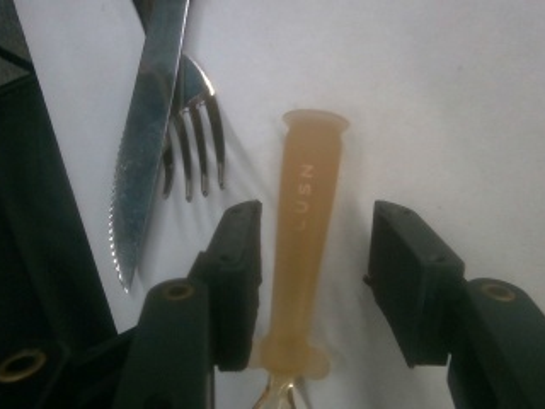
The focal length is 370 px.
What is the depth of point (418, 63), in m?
0.13
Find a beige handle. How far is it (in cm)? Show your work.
Pixel: (312, 144)
Endpoints: (289, 376), (316, 111)
Size in pixels = sqrt((316 - 289)^2 + (376 - 111)^2) = 266 px
Physical size ≈ 8.3 cm
Distance from the camera = focal length * physical size / size in pixels = 370 * 8.3 / 266 = 11.5 cm
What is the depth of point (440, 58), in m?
0.12
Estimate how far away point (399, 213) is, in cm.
9.0
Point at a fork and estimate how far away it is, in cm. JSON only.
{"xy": [195, 97], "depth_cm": 13.4}
